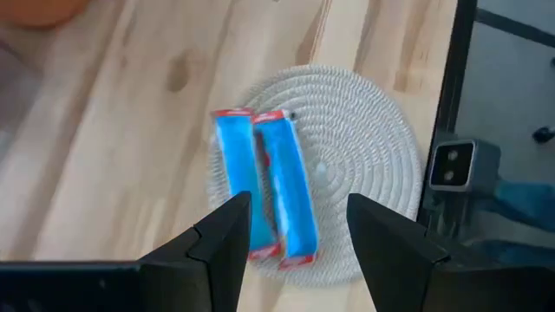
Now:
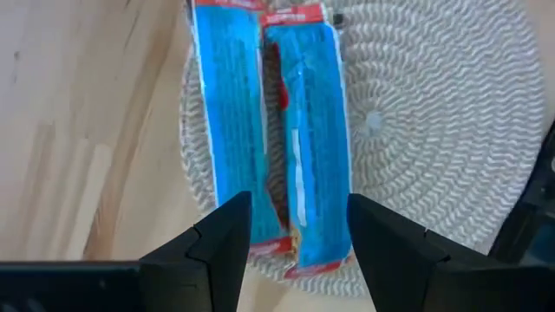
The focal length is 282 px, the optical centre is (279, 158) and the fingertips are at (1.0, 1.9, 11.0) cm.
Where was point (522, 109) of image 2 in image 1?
[405, 153]
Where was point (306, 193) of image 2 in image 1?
[286, 211]
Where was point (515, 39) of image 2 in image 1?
[391, 116]
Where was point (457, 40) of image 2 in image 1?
[360, 119]
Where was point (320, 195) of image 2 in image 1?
[295, 212]
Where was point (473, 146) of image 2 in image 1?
[383, 177]
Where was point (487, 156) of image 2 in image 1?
[392, 182]
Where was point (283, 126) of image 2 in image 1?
[268, 177]
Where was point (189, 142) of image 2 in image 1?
[214, 191]
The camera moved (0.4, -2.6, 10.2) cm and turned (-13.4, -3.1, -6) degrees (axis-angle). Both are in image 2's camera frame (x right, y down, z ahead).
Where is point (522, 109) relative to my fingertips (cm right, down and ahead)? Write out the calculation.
In image 1: (405, 153)
Lens distortion: small
Without the rotation = (405, 153) rotated by (13.4, 3.1, 6) degrees = (431, 100)
Parallax in x = 431 − 522 = -91 px
Pixels from centre = 431 − 279 = 152 px
Depth = (focal length × move right − pixels from centre × move ahead) / parallax = (282 × 0.4 − 152 × 10.2) / (-91) = (112.8 − 1550.4) / (-91) = -1437.6 / (-91) = 15.8 cm
Right of the camera ≈ 13.8 cm
Down from the camera ≈ -2.8 cm
Offset = (right, down, depth) − fingertips = (13.8, -2.8, 15.8) − (1.0, 1.9, 11.0) = (12.8, -4.7, 4.8) cm
Between the fingers? no
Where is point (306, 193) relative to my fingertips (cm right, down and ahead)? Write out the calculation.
In image 1: (286, 211)
Lens distortion: small
Without the rotation = (286, 211) rotated by (13.4, 3.1, 6) degrees = (299, 146)
Parallax in y = 146 − 193 = -47 px
Pixels from centre = 146 − 158 = -12 px
Depth = (focal length × move down − pixels from centre × move ahead) / parallax = (282 × (-2.6) − (-12) × 10.2) / (-47) = (-733.2 − (-122.4)) / (-47) = -610.8 / (-47) = 13.0 cm
Right of the camera = (x − centre x) × depth / focal length = (306 − 279) × 13.0 / 282 = 1.2 cm
Down from the camera = (y − centre y) × depth / focal length = (193 − 158) × 13.0 / 282 = 1.6 cm
Offset = (right, down, depth) − fingertips = (1.2, 1.6, 13.0) − (1.0, 1.9, 11.0) = (0.2, -0.3, 2.0) cm
Between the fingers? no
